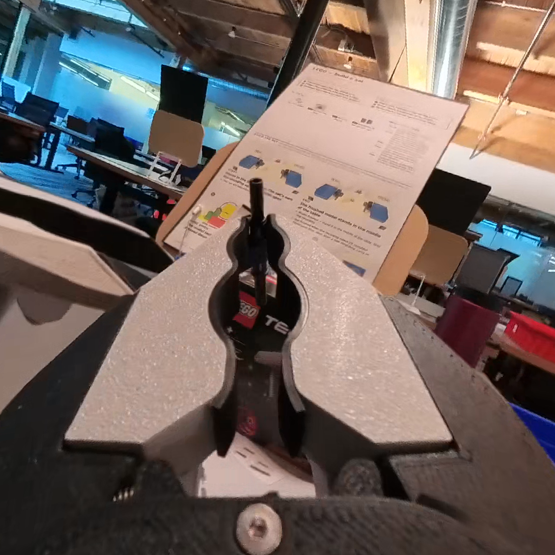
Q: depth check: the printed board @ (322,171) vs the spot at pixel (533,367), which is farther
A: Looks like the spot at pixel (533,367).
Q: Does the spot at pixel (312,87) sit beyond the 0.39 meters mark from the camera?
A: yes
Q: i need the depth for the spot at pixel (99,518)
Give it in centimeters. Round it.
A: It's 5 centimeters away.
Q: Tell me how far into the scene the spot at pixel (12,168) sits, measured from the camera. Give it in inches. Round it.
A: About 170 inches.
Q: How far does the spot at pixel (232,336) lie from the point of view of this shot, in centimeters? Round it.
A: About 39 centimeters from the camera.
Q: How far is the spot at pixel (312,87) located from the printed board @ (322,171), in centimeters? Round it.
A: Straight line: 19 centimeters.
